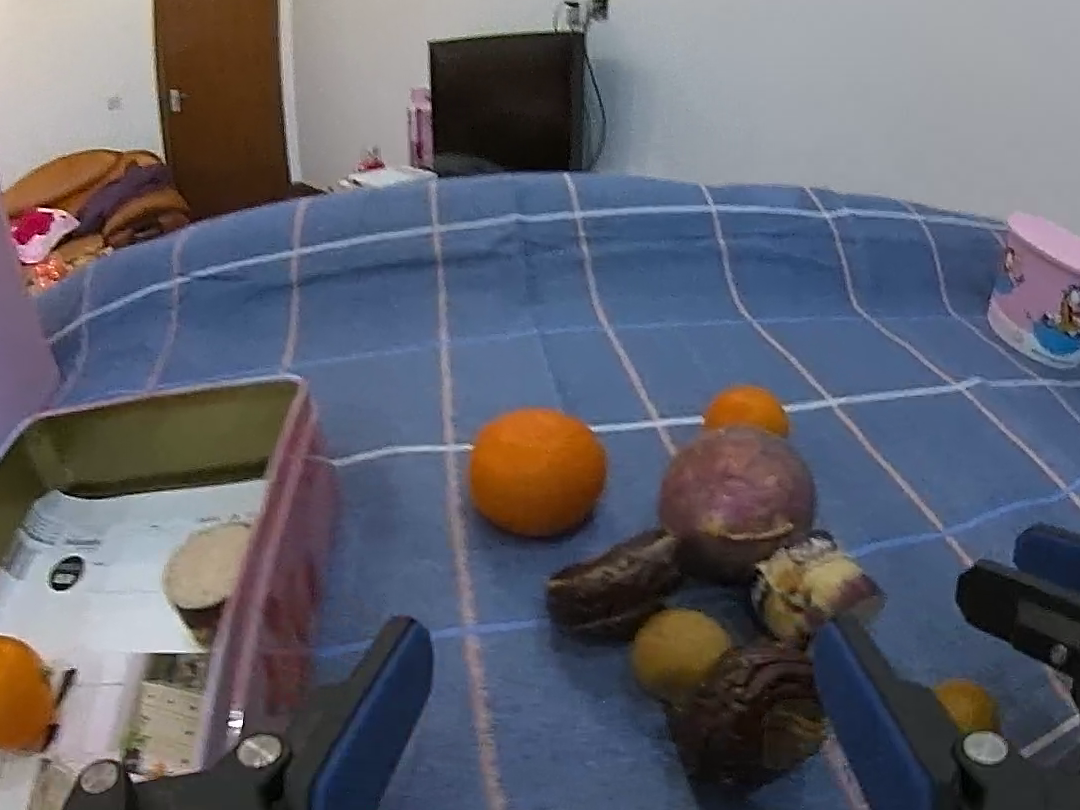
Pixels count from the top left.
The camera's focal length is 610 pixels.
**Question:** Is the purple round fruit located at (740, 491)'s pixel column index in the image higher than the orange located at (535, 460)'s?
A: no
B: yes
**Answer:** B

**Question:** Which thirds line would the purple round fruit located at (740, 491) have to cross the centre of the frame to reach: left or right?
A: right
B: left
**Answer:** B

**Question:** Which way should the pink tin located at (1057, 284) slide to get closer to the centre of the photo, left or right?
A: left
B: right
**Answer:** A

